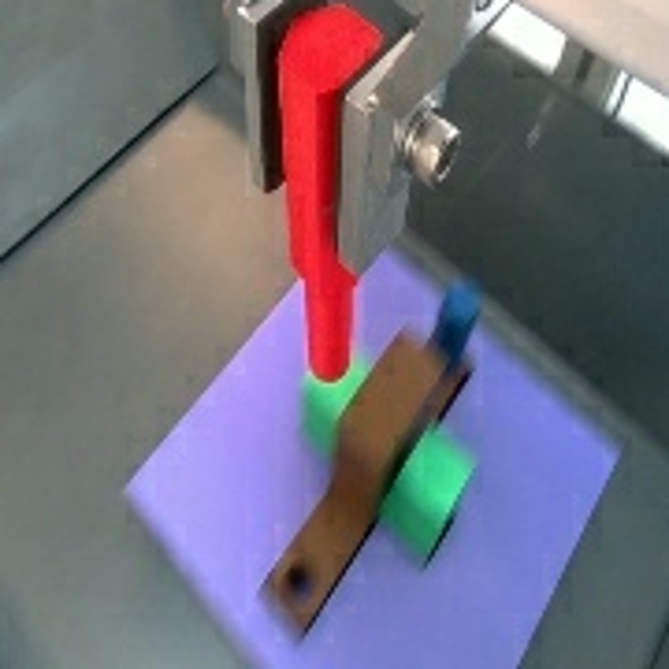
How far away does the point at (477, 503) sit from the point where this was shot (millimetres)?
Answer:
377 mm.
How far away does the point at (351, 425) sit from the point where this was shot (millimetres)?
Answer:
306 mm.
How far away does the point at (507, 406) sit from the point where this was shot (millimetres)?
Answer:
406 mm.
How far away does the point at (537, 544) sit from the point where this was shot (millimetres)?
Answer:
369 mm.
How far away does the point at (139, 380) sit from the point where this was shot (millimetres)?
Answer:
457 mm.
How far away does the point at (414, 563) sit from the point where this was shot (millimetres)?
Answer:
359 mm.
